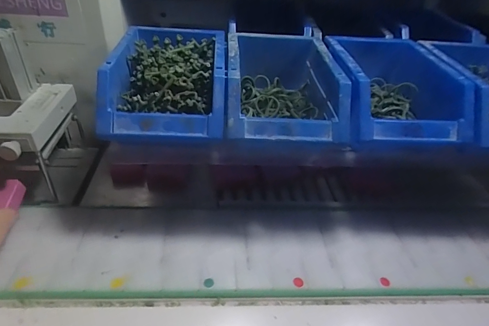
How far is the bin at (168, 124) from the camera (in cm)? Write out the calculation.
Opposite edges: (97, 83), (225, 83)
Actual span ≈ 14.9 cm
Span in pixels = 225 - 97 = 128 px
Focal length ≈ 320 px
Distance = focal length * actual span / span in pixels = 320 * 14.9 / 128 = 37.2 cm
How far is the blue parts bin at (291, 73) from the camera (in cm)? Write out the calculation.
Opposite edges: (227, 81), (351, 82)
Actual span ≈ 14.5 cm
Span in pixels = sqrt((351 - 227)^2 + (82 - 81)^2) = 124 px
Distance = focal length * actual span / span in pixels = 320 * 14.5 / 124 = 37.4 cm
